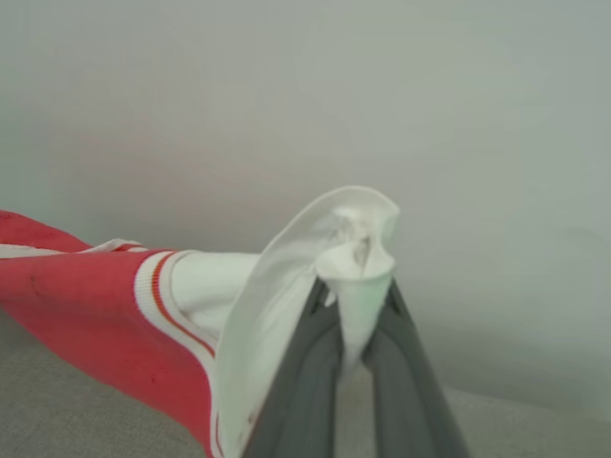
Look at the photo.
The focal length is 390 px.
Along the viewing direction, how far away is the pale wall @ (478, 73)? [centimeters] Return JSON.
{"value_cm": 25.9}

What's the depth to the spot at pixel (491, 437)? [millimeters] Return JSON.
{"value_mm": 237}

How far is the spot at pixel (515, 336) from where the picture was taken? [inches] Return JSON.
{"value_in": 15.9}

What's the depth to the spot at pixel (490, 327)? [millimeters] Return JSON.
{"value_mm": 407}

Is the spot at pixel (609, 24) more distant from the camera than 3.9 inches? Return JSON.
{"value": true}

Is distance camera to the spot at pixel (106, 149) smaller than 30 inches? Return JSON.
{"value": true}

